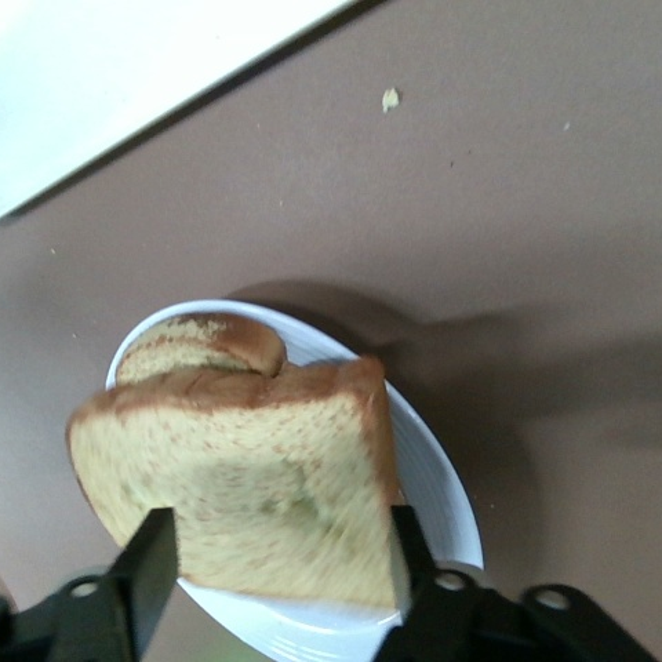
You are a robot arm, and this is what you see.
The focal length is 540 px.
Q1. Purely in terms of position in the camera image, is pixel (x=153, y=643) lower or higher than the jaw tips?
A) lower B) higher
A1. A)

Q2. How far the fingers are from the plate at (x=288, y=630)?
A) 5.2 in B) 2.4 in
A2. A)

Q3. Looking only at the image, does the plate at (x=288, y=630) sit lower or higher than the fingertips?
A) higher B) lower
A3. B)

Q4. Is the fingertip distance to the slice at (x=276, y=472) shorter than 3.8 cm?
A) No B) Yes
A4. B)

